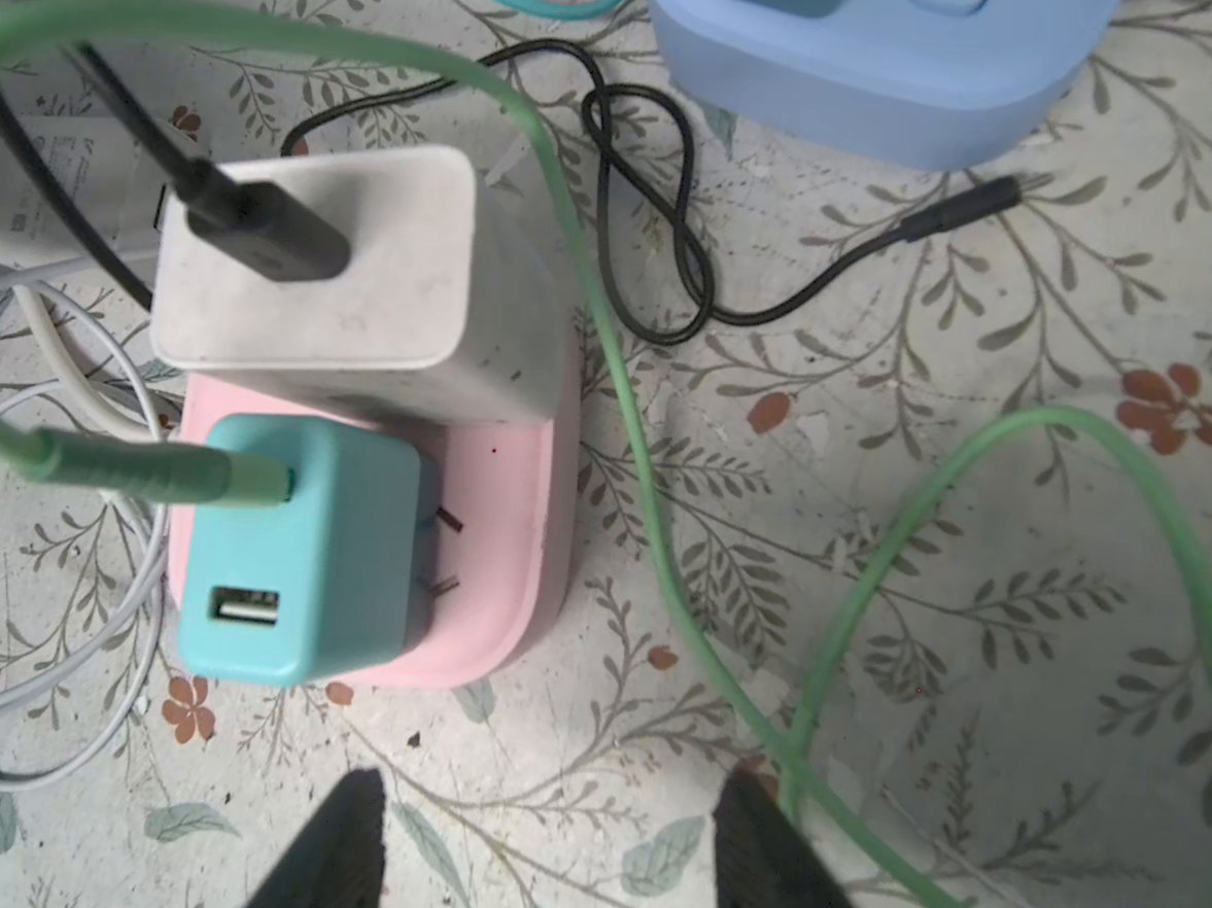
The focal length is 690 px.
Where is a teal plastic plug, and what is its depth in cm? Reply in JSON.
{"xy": [307, 598], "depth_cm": 10.7}
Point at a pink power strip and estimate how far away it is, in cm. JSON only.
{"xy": [506, 465], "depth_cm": 15.1}
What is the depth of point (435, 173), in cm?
10.1
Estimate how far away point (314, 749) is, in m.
0.19
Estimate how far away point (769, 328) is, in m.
0.17
